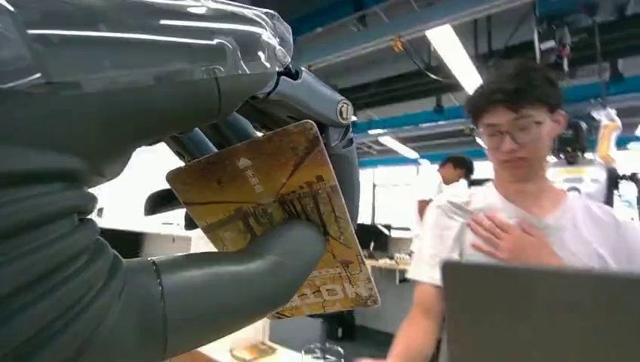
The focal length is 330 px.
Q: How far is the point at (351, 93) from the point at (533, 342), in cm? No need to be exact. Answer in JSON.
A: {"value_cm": 374}
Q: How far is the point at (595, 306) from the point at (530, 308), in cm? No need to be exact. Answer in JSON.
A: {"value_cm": 4}
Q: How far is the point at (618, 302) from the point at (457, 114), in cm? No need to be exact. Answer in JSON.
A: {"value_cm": 387}
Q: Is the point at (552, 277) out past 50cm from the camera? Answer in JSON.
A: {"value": false}
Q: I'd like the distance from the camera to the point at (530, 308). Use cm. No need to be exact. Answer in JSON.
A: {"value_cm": 23}
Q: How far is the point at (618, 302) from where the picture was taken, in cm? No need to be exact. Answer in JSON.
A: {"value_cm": 20}
